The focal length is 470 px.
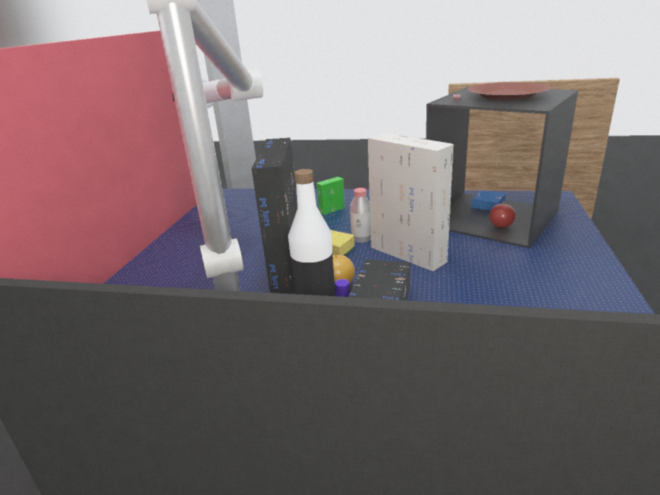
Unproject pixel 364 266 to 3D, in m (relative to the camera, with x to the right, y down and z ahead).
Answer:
(0.070, 0.039, 0.974)

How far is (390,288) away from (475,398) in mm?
303

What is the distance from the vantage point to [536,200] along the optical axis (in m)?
1.070

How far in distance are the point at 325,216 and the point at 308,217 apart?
0.582 meters

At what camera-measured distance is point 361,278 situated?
3.051 feet

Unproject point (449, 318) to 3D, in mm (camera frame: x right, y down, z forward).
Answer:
(145, 86, 577)

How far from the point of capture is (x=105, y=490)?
0.913m

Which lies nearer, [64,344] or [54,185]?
[64,344]

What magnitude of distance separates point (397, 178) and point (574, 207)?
1.995ft

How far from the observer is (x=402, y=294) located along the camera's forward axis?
0.894 meters

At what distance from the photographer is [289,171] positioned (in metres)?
0.955

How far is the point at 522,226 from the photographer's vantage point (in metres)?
1.223

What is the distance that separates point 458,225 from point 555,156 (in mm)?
284

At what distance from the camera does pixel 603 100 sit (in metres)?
2.241

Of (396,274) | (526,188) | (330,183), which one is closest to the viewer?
(396,274)

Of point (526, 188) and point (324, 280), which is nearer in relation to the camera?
point (324, 280)

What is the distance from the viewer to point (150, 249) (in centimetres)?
126.3
